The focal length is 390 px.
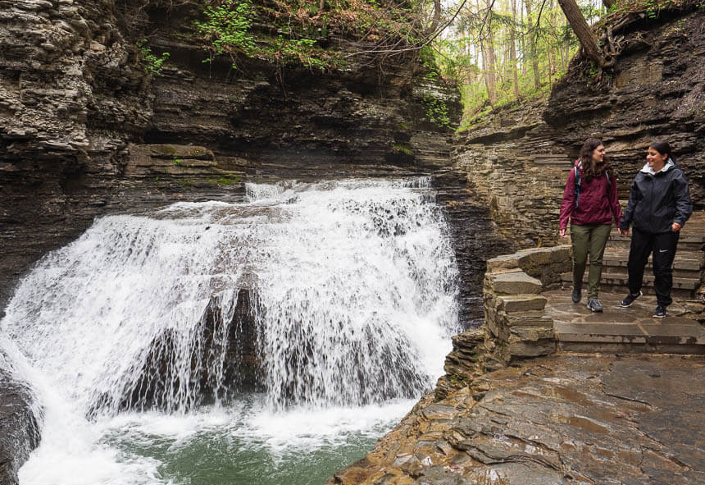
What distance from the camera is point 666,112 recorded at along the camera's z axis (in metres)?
7.91

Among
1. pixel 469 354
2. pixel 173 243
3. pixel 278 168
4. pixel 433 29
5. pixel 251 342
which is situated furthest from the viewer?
pixel 278 168

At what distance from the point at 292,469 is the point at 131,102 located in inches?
386

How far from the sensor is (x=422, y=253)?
910 cm

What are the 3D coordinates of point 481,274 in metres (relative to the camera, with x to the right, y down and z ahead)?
(3.07, 0.76, 8.99)

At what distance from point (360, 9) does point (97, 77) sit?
8755 mm

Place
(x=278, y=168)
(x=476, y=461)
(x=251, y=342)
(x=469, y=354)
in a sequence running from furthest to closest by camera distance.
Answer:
(x=278, y=168)
(x=251, y=342)
(x=469, y=354)
(x=476, y=461)

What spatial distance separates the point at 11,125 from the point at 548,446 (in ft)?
34.1

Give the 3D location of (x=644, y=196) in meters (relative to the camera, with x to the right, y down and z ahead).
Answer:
(3.18, -0.50, 4.04)

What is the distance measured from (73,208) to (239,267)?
4698mm

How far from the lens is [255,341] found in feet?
22.0

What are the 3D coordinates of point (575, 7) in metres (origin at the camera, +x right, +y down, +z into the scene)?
(5.22, -5.48, 8.85)

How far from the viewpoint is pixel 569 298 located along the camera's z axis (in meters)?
5.17

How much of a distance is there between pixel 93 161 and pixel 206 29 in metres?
4.99

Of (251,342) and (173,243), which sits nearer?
(251,342)

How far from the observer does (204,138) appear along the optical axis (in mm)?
12023

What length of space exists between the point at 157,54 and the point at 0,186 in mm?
5341

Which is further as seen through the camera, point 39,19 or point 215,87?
point 215,87

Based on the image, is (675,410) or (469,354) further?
(469,354)

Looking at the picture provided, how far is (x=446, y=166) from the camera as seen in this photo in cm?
1473

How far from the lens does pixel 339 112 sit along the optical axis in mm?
13335

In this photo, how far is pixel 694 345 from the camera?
3620 millimetres

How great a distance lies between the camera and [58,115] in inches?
334
